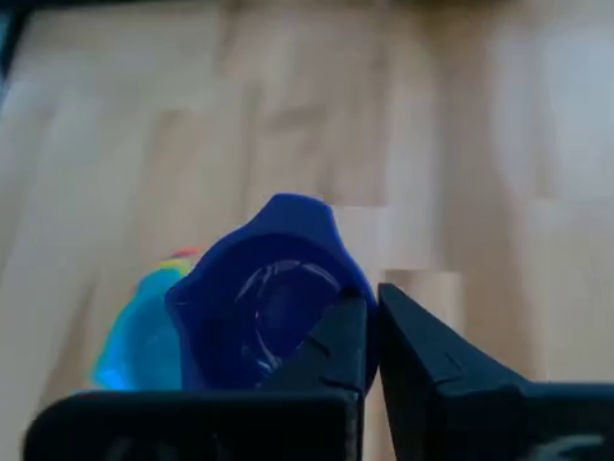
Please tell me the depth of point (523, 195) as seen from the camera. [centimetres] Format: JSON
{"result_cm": 24.4}
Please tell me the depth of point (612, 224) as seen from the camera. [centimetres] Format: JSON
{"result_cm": 22.8}
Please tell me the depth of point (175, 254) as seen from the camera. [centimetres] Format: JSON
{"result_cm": 27.9}
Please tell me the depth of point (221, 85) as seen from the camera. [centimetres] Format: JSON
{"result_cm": 31.5}
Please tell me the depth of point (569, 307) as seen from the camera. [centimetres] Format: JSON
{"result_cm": 22.0}
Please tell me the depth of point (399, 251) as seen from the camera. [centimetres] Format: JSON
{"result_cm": 24.9}
